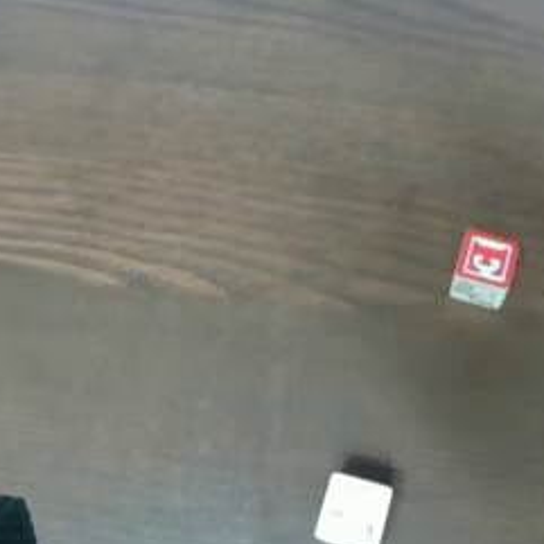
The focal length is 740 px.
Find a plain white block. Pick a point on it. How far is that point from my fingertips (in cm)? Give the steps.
Where the fingertips would meet: pixel (359, 537), depth ≈ 9.5 cm
Plain white block: pixel (357, 499), depth ≈ 34.6 cm
Forward = object depth − fingertip depth = 34.6 − 9.5 = 25.1 cm
Right of the fingertips ≈ -0.3 cm
Down from the fingertips ≈ 7.1 cm
Straight-line distance = √(forward² + right² + down²) = √(25.1² + (-0.3)² + 7.1²) = 26.1 cm
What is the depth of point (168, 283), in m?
0.421
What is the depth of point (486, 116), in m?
0.468
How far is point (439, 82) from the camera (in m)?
0.478
